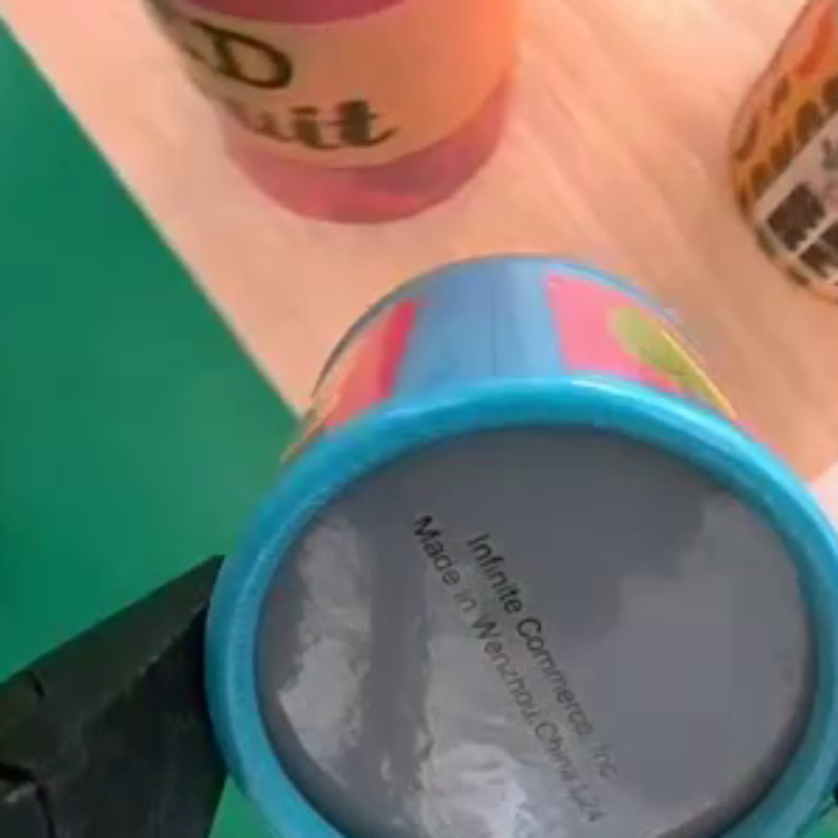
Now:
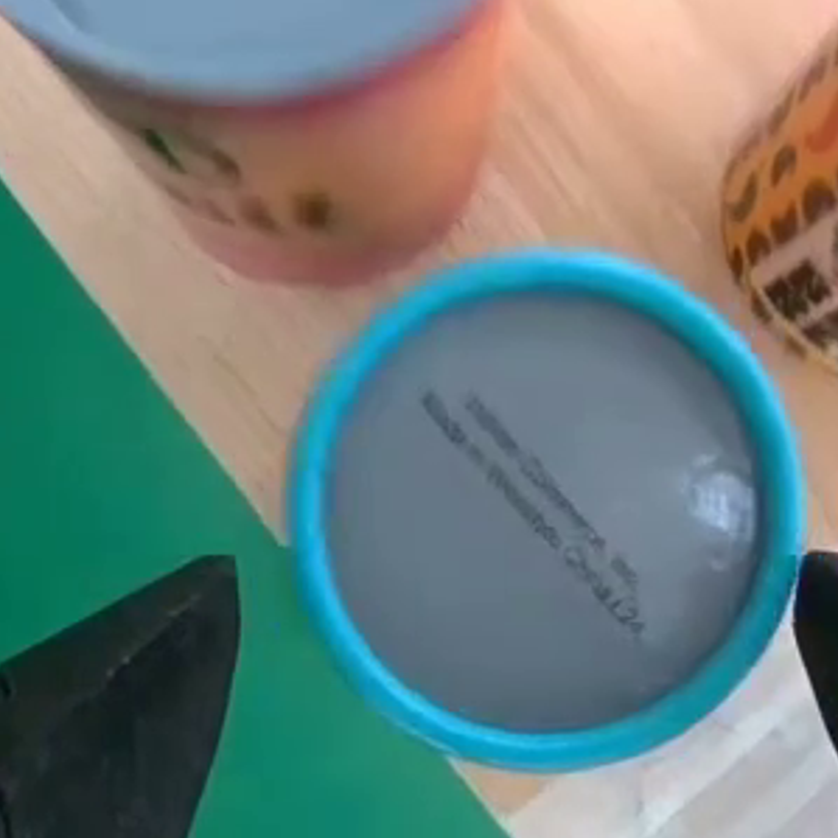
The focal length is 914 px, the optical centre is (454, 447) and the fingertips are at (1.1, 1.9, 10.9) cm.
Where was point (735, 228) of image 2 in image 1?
[741, 166]
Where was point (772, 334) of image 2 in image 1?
[776, 267]
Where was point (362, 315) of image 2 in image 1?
[401, 246]
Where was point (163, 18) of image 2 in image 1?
out of view
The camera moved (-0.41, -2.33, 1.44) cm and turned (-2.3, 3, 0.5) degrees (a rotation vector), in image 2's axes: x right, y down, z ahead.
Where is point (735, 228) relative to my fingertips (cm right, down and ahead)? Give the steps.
Match in image 1: (741, 166)
Lens distortion: small
Corrected for the turn = (741, 166) rotated by (2.3, -3, -0.5) degrees = (690, 128)
Shift in y = 128 − 228 = -100 px
Pixels from centre = 128 − 447 = -319 px
Depth = (focal length × move down − pixels from centre × move ahead) / shift = (914 × (-2.33) − (-319) × 1.44) / (-100) = (-2129.62 − (-459.36)) / (-100) = -1670.26 / (-100) = 16.7 cm
Right of the camera = (x − centre x) × depth / focal length = (735 − 454) × 16.7 / 914 = 5.1 cm
Down from the camera = (y − centre y) × depth / focal length = (228 − 447) × 16.7 / 914 = -4.0 cm
From the fingertips = (right, down, depth) − fingertips = (5.1, -4.0, 16.7) − (1.1, 1.9, 10.9) = (4.0, -5.9, 5.8) cm
Between the fingers? no
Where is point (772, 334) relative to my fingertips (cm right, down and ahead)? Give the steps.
Match in image 1: (776, 267)
Lens distortion: small
Corrected for the turn = (776, 267) rotated by (2.3, -3, -0.5) degrees = (724, 229)
Shift in y = 229 − 334 = -105 px
Pixels from centre = 229 − 447 = -218 px
Depth = (focal length × move down − pixels from centre × move ahead) / shift = (914 × (-2.33) − (-218) × 1.44) / (-105) = (-2129.62 − (-313.92)) / (-105) = -1815.7 / (-105) = 17.3 cm
Right of the camera = (x − centre x) × depth / focal length = (772 − 454) × 17.3 / 914 = 6.0 cm
Down from the camera = (y − centre y) × depth / focal length = (334 − 447) × 17.3 / 914 = -2.1 cm
From the fingertips = (right, down, depth) − fingertips = (6.0, -2.1, 17.3) − (1.1, 1.9, 10.9) = (4.9, -4.0, 6.4) cm
Between the fingers? no
